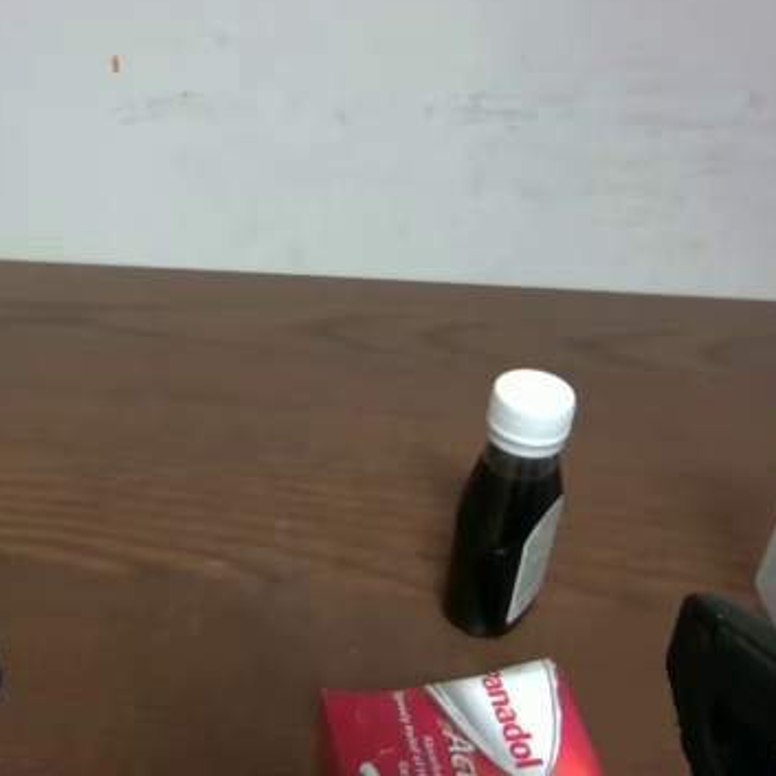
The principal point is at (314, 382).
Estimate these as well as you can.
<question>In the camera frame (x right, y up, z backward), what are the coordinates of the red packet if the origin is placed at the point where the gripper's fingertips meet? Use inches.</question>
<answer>(2.2, -3.0, -5.3)</answer>
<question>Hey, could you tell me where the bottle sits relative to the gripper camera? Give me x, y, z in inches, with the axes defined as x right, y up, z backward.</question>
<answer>(2.9, -1.7, -10.5)</answer>
